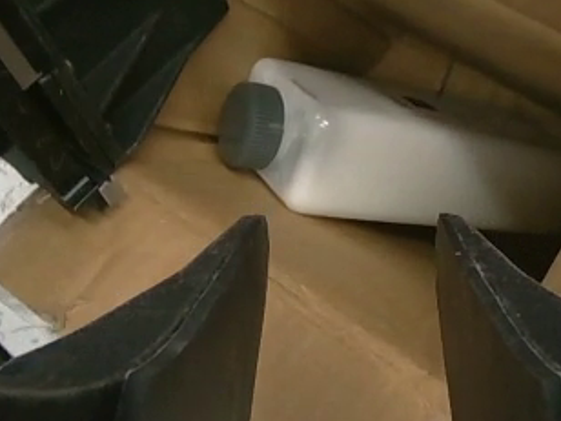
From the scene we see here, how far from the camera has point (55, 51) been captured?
0.205 m

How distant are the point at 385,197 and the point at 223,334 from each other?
188 mm

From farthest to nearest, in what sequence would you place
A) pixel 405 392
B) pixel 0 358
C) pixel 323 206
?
pixel 0 358 > pixel 323 206 > pixel 405 392

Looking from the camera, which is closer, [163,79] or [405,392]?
[405,392]

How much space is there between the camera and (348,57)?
344 millimetres

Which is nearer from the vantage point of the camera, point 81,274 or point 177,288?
point 177,288

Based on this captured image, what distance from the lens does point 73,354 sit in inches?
3.24

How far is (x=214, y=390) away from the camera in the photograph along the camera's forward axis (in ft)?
0.324

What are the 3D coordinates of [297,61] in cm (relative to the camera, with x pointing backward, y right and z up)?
(-32.5, 0.8, 6.9)

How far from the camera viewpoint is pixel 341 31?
33.3 centimetres

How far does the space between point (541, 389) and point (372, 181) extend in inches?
8.58

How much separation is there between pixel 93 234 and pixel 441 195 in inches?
5.44

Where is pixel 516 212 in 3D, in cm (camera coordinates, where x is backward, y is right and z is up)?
(-30.9, 10.4, -0.1)

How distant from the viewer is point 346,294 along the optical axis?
0.229 meters

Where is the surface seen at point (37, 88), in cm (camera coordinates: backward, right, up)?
(-20.8, -6.8, 3.5)

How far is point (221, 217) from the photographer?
248 mm

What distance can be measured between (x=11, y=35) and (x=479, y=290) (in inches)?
5.88

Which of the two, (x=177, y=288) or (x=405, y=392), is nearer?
(x=177, y=288)

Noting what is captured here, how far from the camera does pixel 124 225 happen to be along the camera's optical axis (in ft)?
0.779

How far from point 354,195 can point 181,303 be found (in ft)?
0.611

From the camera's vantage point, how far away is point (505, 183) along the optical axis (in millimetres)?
302

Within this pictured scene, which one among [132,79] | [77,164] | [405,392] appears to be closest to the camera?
[405,392]
